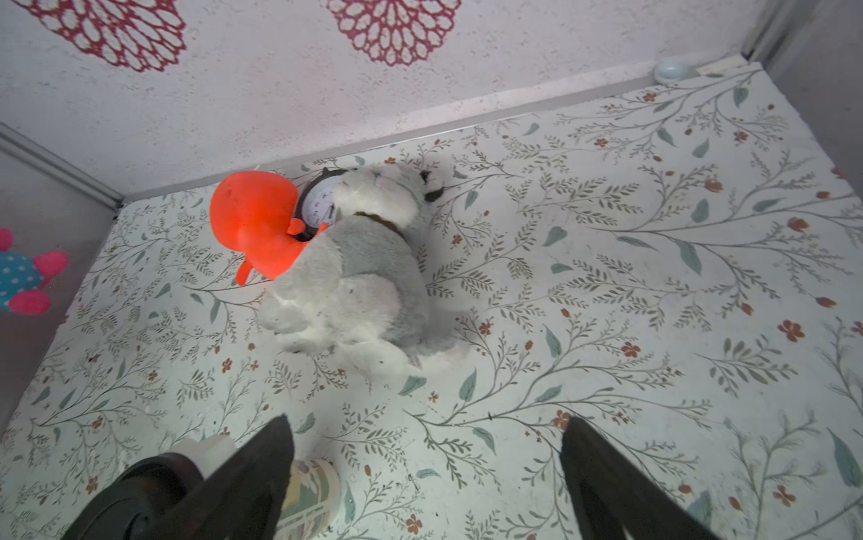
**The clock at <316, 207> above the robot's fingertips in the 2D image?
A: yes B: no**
A

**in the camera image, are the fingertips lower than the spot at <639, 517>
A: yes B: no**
B

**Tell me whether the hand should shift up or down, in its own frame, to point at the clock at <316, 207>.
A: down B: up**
A

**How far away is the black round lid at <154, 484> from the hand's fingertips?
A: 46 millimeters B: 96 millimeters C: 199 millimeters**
C

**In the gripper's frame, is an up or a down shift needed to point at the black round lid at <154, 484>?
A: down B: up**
A

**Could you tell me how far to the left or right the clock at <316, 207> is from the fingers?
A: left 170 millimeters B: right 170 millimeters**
A

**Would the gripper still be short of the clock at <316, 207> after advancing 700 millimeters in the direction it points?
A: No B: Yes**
A

